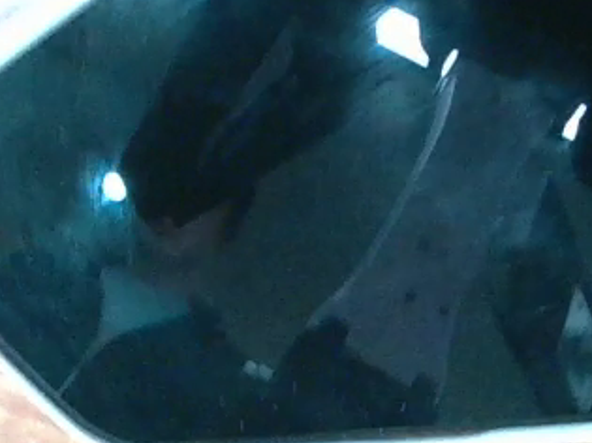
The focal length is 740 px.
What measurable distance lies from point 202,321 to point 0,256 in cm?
3.6

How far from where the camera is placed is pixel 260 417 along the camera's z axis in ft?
0.408

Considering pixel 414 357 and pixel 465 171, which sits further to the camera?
pixel 414 357

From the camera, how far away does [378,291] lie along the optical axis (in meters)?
0.098

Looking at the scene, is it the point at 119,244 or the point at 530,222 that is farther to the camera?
the point at 119,244

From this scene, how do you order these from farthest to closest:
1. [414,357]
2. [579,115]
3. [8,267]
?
[8,267] → [414,357] → [579,115]

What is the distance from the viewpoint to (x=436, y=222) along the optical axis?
88 millimetres

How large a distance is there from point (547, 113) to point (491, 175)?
0.033 feet

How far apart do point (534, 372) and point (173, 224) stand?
0.171 feet

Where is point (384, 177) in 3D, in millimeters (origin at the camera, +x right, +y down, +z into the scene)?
(10, -5, 87)

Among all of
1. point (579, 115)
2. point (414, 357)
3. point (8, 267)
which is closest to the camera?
point (579, 115)

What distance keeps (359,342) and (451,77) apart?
44mm

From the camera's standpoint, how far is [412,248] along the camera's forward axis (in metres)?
0.092

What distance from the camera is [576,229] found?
0.082m

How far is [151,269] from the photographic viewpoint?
0.111 metres

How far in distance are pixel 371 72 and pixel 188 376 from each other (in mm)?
67

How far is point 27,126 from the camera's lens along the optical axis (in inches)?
4.03

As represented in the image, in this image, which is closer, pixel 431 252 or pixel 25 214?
pixel 431 252

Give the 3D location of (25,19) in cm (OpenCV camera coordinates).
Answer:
(-3.5, -2.6, 9.3)

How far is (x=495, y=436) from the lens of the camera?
105mm

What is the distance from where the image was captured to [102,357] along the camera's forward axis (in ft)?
0.427

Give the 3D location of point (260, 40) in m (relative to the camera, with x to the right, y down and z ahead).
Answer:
(-0.004, -0.020, 0.080)
